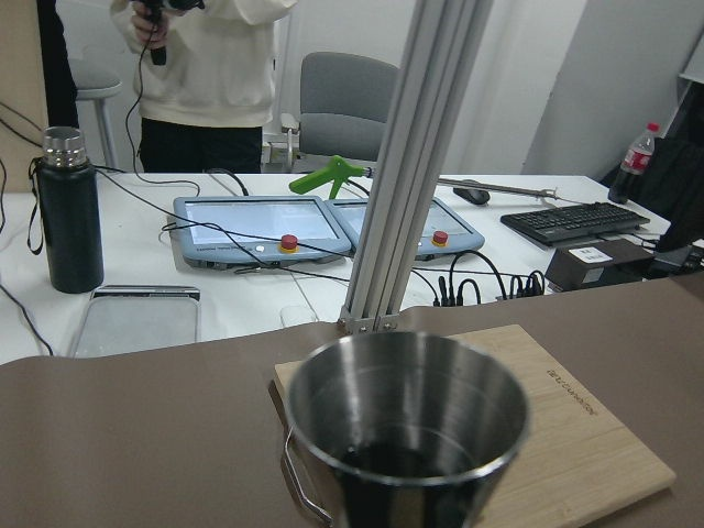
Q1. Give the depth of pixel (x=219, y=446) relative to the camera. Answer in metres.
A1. 0.444 metres.

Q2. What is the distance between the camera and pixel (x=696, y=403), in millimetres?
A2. 614 millimetres.

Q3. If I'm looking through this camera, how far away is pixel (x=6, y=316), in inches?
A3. 26.5 inches.

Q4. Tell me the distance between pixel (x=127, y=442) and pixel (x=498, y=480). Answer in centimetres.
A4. 35.1 centimetres.

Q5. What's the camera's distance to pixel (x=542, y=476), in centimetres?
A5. 45.9 centimetres.

